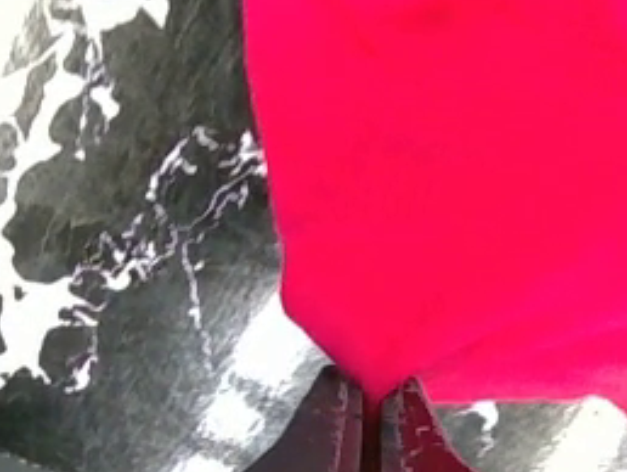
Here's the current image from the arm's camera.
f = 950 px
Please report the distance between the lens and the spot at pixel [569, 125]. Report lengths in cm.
22.2 cm

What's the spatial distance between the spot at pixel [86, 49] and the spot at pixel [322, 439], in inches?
5.8 in

